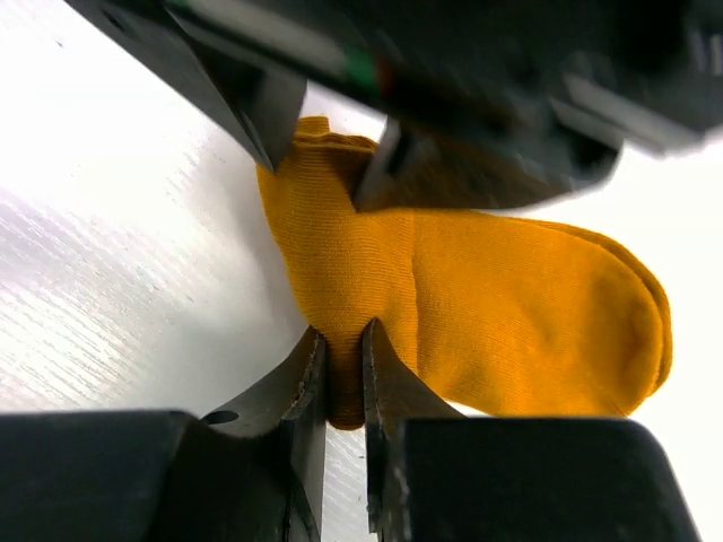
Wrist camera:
What's the depth of the surface at [307, 388] in this frame? 0.090 metres.
closer to camera: the surface at [136, 278] or the surface at [260, 416]? The surface at [260, 416].
Tell me how far into the scene the surface at [60, 375] sits, measured from the camera. 0.131 metres.
The surface at [201, 255] is it farther from camera than the surface at [493, 154]? Yes.
In this picture, how far from the camera is the surface at [1, 411]? 0.126 metres.
I'm wondering how far the surface at [493, 154] is from the surface at [60, 375]. 0.136 metres.
